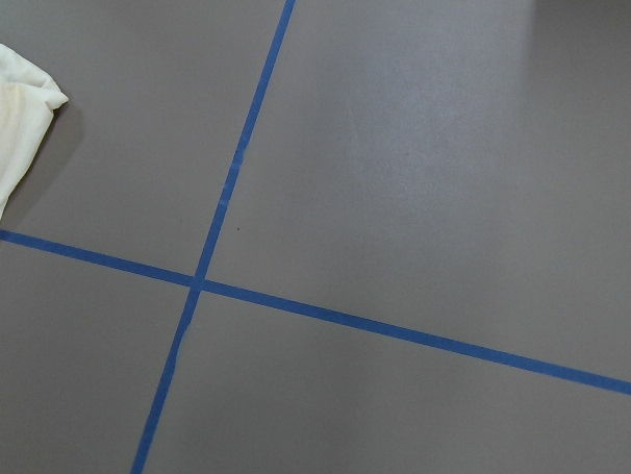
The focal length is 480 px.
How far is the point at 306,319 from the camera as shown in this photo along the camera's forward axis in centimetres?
41.8

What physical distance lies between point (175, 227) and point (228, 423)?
0.586 feet

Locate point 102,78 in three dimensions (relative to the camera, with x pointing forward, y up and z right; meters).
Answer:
(0.494, 0.163, -0.219)

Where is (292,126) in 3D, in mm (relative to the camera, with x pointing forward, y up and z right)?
(469, 108, -23)

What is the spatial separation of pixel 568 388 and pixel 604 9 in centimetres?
38.1

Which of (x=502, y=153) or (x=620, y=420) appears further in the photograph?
(x=502, y=153)

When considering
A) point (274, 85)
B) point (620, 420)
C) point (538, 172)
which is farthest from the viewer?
point (274, 85)

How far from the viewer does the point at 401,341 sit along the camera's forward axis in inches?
16.14

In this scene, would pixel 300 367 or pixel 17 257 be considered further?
pixel 17 257

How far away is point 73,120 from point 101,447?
310 millimetres

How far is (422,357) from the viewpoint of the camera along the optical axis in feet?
1.33

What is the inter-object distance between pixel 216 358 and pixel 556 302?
296 millimetres

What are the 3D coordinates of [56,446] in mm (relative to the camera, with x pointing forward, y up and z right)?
(399, -173, -214)

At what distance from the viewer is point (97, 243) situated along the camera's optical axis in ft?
1.46

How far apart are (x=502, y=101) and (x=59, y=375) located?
475mm

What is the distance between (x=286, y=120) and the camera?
0.47 meters

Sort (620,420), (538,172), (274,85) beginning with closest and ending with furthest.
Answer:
(620,420), (538,172), (274,85)

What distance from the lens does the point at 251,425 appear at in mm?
397

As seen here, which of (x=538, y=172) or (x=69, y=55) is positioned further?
(x=69, y=55)

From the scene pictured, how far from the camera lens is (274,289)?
42.7 centimetres

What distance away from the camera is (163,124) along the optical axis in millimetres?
475

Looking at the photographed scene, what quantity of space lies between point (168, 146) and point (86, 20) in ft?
0.60

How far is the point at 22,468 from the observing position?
396mm
